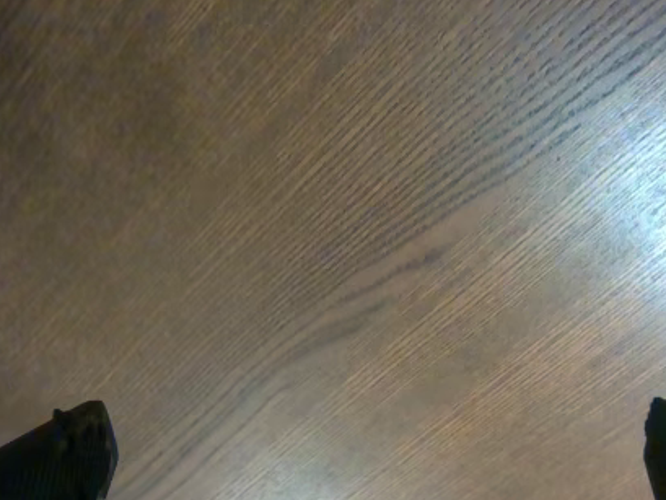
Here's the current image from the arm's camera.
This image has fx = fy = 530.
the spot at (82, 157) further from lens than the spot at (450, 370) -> no
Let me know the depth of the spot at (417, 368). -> approximately 259 mm
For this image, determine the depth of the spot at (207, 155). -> approximately 218 mm
